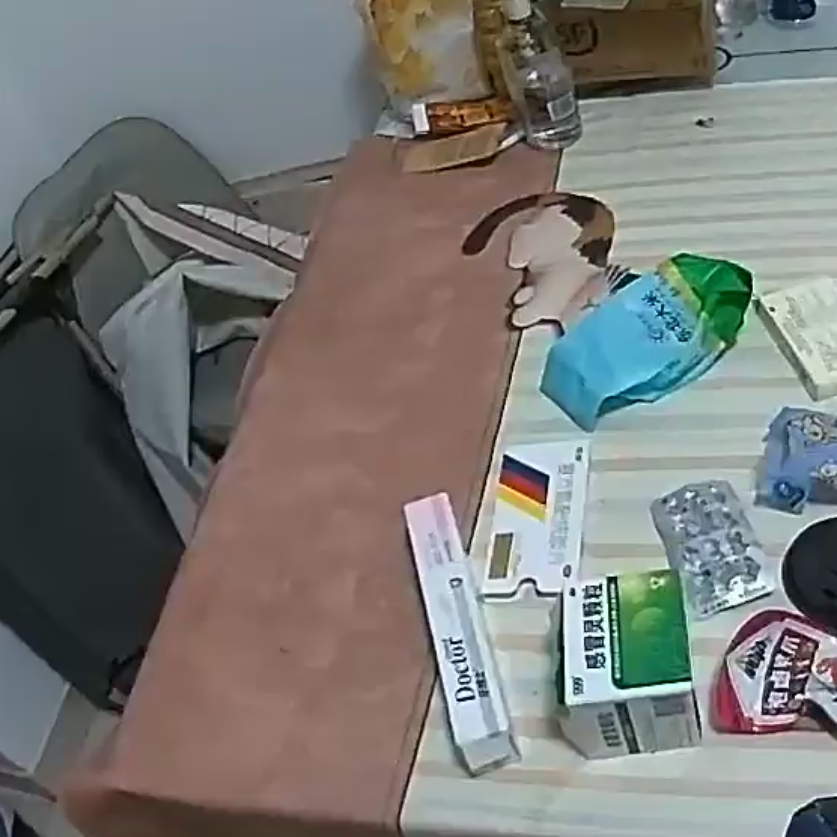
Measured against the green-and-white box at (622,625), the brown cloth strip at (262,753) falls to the left in the image.
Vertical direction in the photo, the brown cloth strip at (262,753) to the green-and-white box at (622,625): up.
